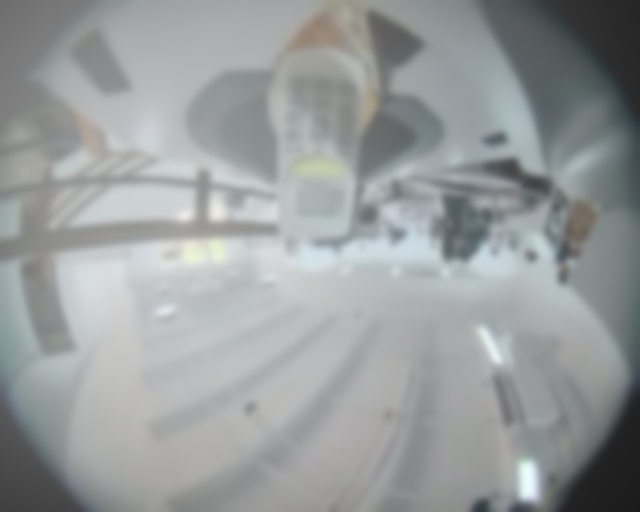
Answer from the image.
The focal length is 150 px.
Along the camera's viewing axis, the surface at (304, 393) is 2.1 m out.
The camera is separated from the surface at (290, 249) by 5.5 m.
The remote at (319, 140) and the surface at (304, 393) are 3.2 m apart.
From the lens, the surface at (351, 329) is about 3.8 m away.
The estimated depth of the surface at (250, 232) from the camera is 0.7 m.
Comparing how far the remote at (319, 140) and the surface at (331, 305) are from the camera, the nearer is the remote at (319, 140).
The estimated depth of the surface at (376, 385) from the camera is 2.1 m.
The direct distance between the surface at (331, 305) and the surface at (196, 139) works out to 4.8 m.
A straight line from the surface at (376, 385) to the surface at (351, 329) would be 1.8 m long.
